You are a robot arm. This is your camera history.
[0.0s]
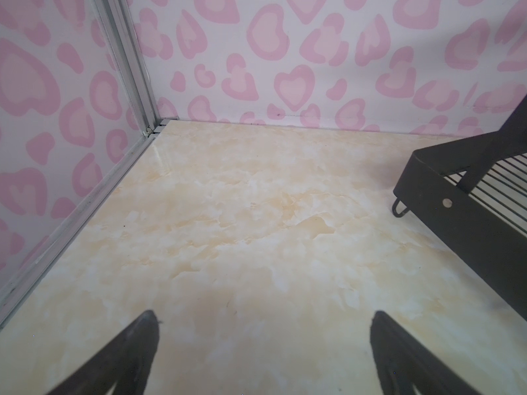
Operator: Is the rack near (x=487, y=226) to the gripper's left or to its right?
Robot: right
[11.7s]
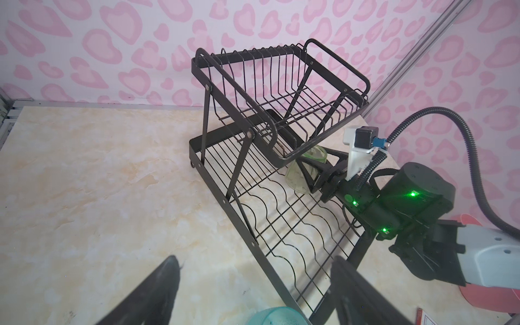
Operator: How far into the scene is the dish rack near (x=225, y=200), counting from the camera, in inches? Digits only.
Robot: 14.9
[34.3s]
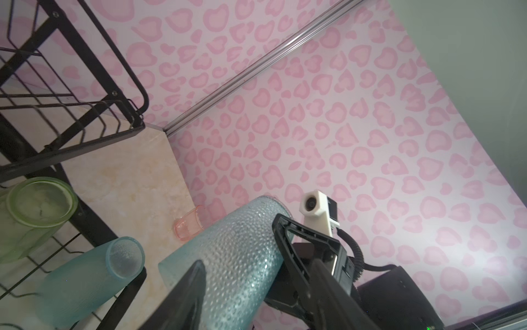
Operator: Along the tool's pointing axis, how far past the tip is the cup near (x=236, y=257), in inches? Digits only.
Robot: 1.2
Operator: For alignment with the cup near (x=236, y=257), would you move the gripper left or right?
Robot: left
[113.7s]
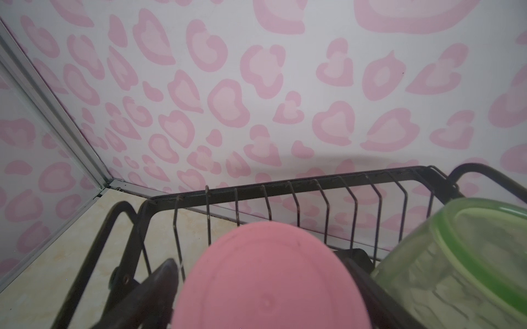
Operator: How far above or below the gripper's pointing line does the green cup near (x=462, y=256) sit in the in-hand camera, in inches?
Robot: up: 0.7
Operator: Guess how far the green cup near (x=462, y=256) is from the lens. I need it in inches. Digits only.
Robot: 3.1
